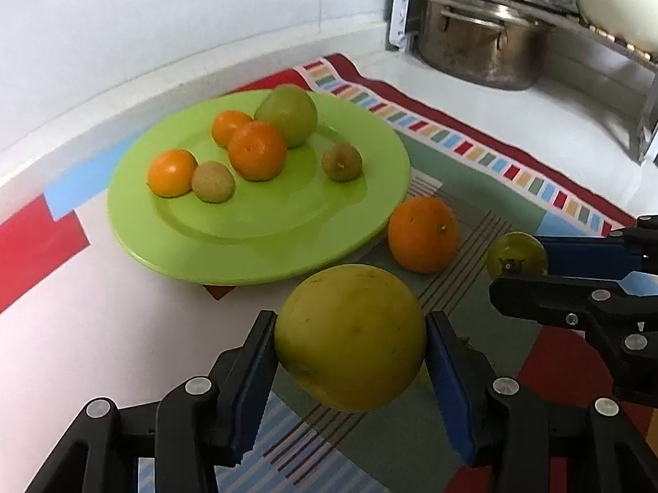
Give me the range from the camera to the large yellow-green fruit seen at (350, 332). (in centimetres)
9.4 cm

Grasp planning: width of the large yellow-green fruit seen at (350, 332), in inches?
1.8 in

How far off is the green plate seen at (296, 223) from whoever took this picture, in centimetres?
22.0 cm

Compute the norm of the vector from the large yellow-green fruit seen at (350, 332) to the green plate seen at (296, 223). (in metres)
0.134 m

